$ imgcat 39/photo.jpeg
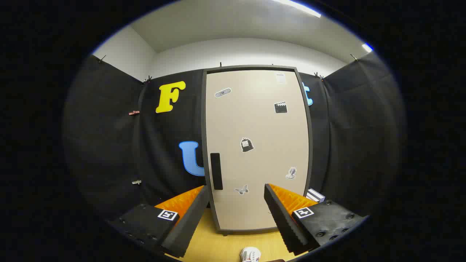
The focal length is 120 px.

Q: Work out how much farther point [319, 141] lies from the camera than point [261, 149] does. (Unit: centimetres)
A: 48.9 cm
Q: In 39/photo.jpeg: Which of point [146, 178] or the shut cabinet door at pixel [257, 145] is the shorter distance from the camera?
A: the shut cabinet door at pixel [257, 145]
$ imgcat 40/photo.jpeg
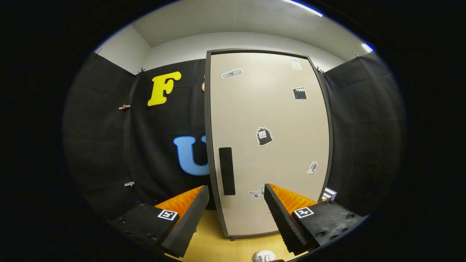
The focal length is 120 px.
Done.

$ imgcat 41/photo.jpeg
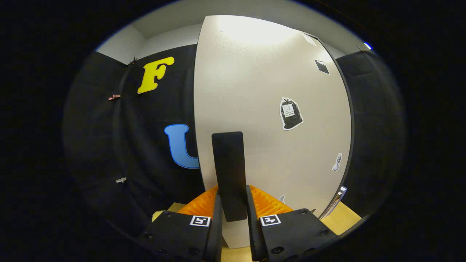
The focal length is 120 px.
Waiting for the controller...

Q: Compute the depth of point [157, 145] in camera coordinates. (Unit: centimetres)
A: 57.7 cm
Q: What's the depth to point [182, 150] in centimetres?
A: 60.1 cm
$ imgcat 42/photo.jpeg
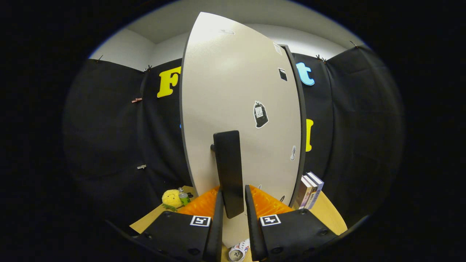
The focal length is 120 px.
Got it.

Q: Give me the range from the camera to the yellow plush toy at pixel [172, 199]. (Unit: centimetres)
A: 54.0 cm
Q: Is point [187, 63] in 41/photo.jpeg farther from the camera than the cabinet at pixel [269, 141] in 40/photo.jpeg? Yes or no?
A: yes
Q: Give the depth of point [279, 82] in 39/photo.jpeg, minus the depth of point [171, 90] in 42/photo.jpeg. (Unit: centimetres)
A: -39.9 cm
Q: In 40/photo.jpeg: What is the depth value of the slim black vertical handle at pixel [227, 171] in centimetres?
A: 29.1 cm
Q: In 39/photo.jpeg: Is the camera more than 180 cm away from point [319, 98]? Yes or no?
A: no
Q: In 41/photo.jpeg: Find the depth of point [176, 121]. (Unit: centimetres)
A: 60.2 cm
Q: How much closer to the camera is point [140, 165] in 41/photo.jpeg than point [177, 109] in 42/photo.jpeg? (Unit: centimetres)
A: 25.4 cm
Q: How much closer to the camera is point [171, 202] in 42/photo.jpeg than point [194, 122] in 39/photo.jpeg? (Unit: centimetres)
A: 32.3 cm
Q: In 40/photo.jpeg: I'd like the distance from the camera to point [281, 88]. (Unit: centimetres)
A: 29.4 cm
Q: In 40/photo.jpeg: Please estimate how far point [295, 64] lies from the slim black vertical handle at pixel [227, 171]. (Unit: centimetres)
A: 44.2 cm
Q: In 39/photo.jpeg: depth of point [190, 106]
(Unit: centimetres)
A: 85.4 cm
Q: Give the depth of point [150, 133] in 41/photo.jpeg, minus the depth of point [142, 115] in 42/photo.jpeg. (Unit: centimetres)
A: -19.9 cm
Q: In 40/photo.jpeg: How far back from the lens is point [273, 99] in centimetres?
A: 29.4 cm
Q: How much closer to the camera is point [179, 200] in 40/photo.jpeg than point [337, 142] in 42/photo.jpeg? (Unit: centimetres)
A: 68.9 cm
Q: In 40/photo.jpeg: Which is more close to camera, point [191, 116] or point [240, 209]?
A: point [240, 209]
